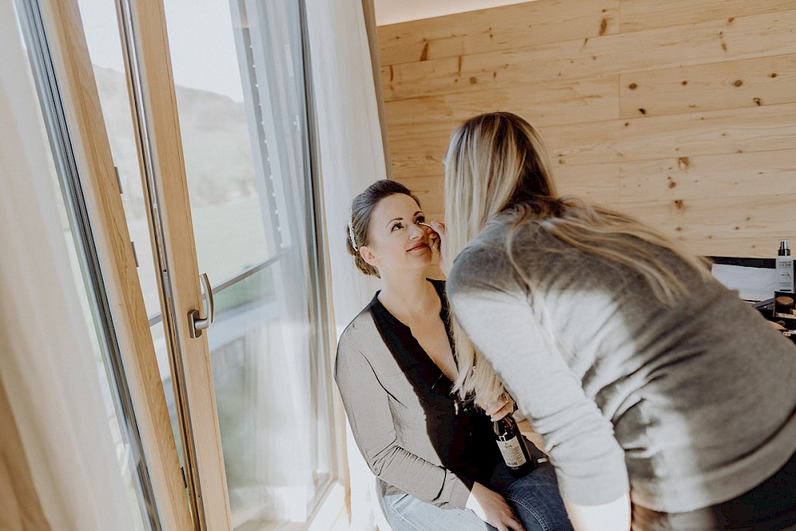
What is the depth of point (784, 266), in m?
1.900
